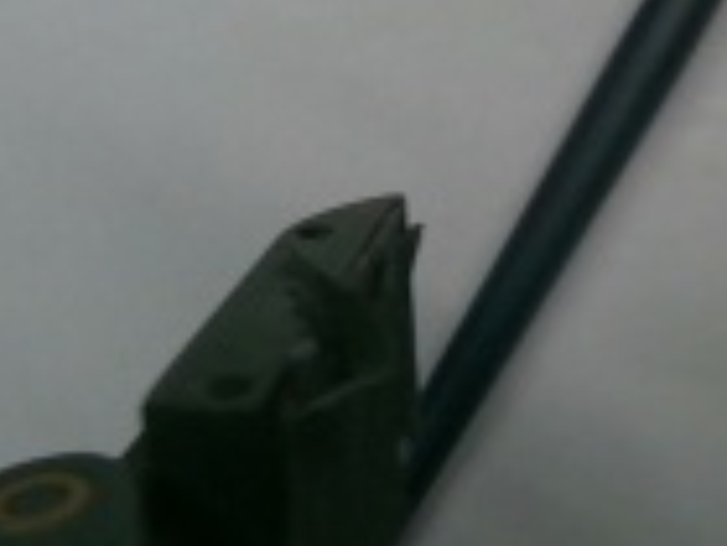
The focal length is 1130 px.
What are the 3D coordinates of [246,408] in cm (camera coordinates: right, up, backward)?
(-0.6, -0.8, -7.1)

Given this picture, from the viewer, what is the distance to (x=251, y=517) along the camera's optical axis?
73 mm

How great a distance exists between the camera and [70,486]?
0.07 m

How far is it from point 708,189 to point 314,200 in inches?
1.88

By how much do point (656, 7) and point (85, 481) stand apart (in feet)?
0.27

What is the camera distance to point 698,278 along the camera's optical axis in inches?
4.99

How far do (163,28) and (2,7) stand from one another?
2.2 cm

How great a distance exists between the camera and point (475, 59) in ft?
0.45

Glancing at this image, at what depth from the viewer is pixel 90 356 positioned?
0.15 m

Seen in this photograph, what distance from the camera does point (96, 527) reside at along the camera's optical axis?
0.07m

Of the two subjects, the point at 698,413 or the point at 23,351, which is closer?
the point at 698,413

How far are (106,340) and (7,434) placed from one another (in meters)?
0.02

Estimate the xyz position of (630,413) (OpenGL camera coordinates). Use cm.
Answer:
(3.1, -1.6, -12.9)

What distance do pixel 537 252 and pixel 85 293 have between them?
57 millimetres

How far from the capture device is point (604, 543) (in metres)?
0.13

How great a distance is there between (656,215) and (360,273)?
54mm

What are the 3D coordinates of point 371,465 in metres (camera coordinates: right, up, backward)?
(0.001, -0.014, -0.087)

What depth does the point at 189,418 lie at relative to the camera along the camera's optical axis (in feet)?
0.24

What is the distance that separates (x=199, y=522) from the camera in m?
0.07
